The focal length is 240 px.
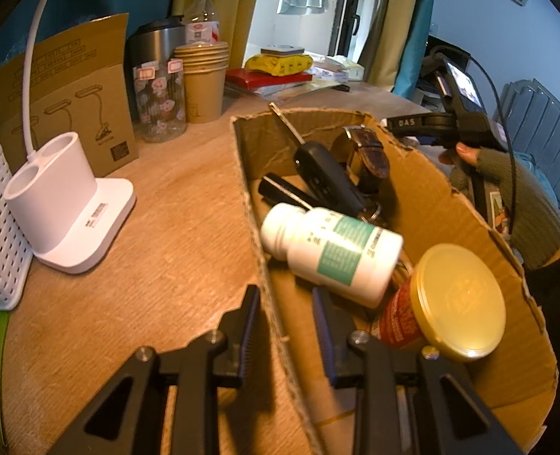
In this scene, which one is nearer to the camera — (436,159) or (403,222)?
(403,222)

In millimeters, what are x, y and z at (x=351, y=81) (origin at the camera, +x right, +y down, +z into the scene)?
(206, -430, 570)

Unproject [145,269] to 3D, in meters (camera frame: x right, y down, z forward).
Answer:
(-0.092, 0.028, 0.141)

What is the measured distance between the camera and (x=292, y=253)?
5.06 inches

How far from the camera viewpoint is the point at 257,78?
14.38 inches

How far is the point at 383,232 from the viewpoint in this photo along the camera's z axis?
117mm

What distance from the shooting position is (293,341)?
0.395ft

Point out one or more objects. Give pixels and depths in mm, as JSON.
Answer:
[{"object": "cardboard box", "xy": [457, 201], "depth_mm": 114}, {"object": "white pill bottle", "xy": [332, 250], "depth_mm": 117}]

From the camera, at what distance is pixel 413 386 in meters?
0.058

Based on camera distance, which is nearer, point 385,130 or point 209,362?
point 209,362

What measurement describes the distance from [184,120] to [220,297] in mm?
245

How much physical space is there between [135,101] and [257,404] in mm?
380

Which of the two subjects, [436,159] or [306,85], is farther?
[306,85]

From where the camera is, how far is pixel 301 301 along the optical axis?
0.138 meters

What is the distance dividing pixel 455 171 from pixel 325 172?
0.169 m

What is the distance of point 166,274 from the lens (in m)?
0.141

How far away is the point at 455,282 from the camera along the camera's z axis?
0.253 ft

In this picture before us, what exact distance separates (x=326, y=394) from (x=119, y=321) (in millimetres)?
129
